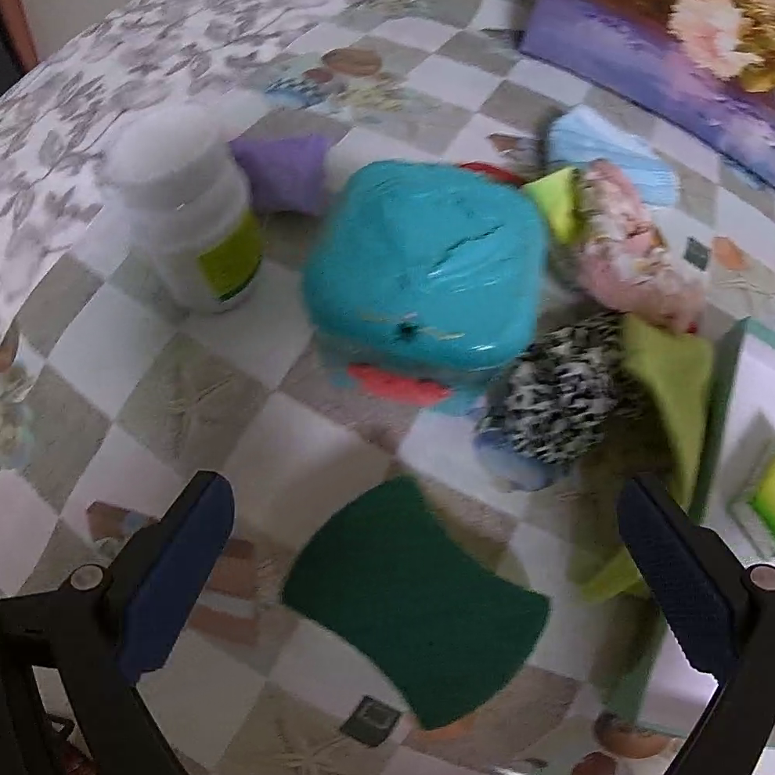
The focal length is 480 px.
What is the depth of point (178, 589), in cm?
7.5
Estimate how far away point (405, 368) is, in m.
0.17
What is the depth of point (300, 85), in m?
0.33
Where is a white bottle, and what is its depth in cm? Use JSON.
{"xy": [192, 212], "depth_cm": 17.6}
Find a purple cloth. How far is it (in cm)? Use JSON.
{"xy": [288, 167], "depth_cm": 25.7}
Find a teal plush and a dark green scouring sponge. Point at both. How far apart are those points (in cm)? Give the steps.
Teal plush: at (424, 267), depth ~ 16.2 cm
Dark green scouring sponge: at (416, 596), depth ~ 16.5 cm
Offset across the image ~ 12.2 cm
Depth offset = 16.5 - 16.2 = 0.3 cm
Total distance = sqrt(offset across the image**2 + depth offset**2) = sqrt(12.2**2 + 0.3**2) = 12.2 cm
